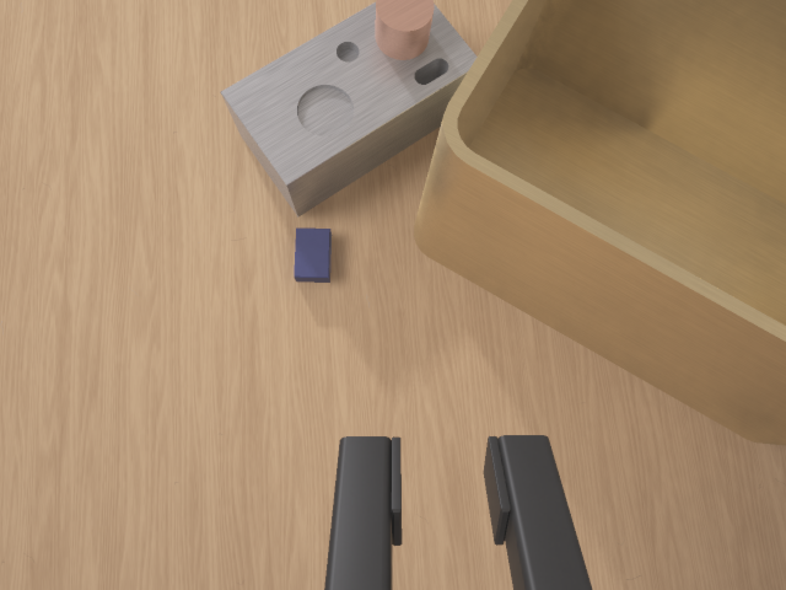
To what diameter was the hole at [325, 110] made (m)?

0.04 meters

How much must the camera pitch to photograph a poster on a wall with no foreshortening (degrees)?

78 degrees

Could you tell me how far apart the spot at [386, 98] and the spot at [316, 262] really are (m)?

0.14 meters

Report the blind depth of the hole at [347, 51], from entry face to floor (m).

0.01 meters

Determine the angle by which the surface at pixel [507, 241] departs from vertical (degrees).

0 degrees

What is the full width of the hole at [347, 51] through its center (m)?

0.02 meters

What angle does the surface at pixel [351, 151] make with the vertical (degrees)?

1 degree

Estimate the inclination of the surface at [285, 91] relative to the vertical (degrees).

90 degrees

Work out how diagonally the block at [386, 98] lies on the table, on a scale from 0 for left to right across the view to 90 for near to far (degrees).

35 degrees

